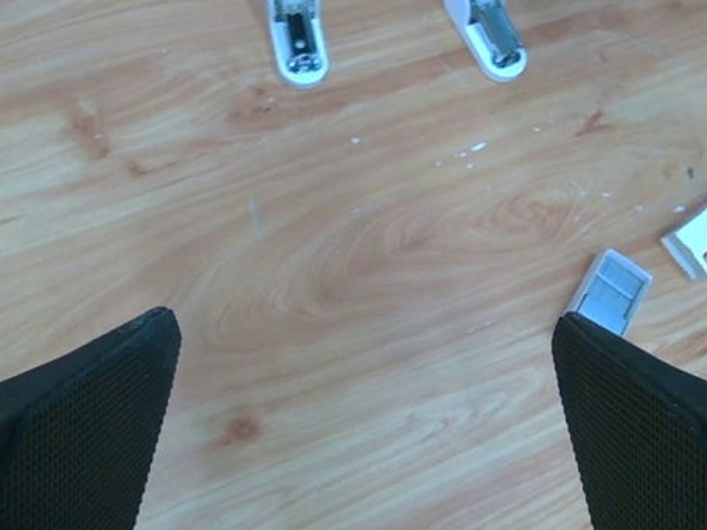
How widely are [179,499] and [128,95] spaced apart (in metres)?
0.205

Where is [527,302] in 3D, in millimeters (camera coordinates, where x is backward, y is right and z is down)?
(-361, 94, 20)

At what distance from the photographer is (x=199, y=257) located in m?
0.340

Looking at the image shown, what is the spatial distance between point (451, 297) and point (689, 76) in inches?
8.48

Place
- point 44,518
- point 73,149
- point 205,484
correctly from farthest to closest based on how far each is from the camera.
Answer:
point 73,149 > point 205,484 > point 44,518

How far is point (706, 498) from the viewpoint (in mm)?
82

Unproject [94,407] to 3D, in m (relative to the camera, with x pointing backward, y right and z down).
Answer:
(-0.106, -0.040, 0.022)

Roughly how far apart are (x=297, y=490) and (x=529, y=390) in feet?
0.420

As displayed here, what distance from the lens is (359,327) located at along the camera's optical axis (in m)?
0.344

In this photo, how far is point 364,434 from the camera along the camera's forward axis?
1.094ft

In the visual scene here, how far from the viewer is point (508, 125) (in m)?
0.383

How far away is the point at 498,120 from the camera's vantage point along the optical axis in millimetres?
383

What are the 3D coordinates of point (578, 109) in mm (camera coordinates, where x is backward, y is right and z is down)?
(-393, 134, -93)

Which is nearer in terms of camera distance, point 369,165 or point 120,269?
point 120,269

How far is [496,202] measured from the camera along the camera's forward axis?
37.1 cm

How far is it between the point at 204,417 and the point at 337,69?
7.86 inches

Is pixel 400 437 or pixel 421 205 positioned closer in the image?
pixel 400 437

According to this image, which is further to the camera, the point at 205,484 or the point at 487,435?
the point at 487,435

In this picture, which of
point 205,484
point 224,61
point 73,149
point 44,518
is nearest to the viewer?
point 44,518

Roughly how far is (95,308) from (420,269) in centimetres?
16.4

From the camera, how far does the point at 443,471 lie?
33.5 centimetres

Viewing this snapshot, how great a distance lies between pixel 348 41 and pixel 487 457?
0.783ft

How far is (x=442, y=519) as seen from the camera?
1.082 feet
